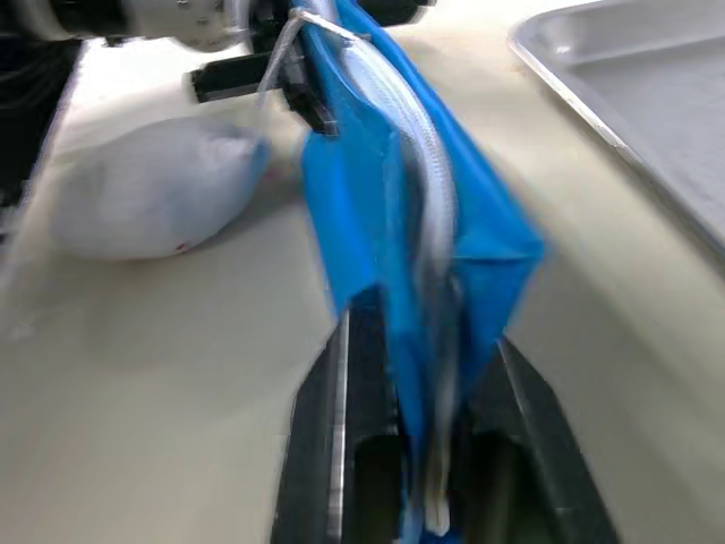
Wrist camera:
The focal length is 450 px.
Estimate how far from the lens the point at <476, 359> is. 6.6 centimetres
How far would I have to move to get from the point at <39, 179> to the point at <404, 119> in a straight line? 24.9 centimetres
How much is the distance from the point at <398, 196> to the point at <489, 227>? 2.0 centimetres
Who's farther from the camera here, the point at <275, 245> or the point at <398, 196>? the point at <275, 245>
